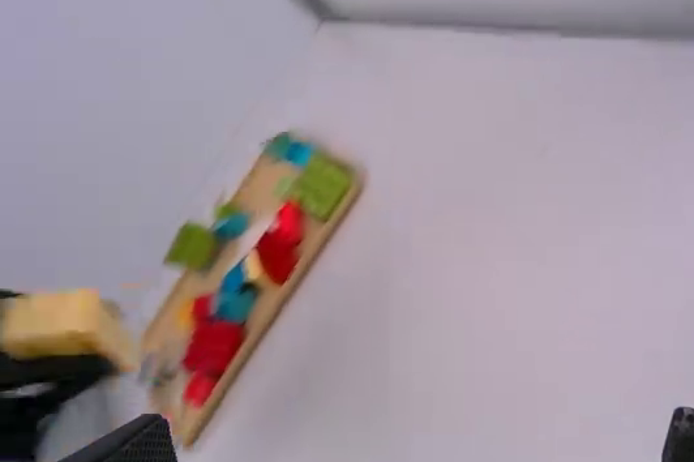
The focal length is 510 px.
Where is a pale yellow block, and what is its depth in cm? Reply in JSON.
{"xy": [42, 324], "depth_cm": 20.4}
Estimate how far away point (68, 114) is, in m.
0.719
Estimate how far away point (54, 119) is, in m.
0.713
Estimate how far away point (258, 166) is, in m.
0.750
